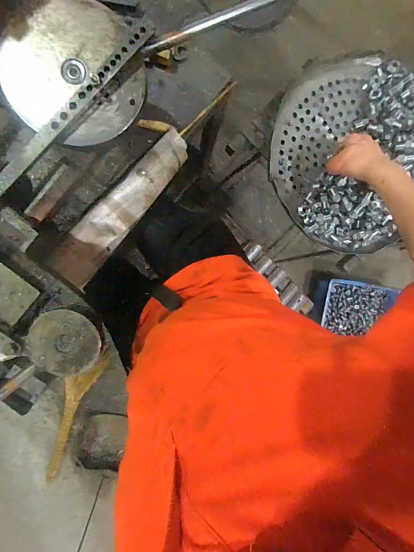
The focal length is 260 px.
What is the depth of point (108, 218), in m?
0.46
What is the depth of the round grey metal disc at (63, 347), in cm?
38.1
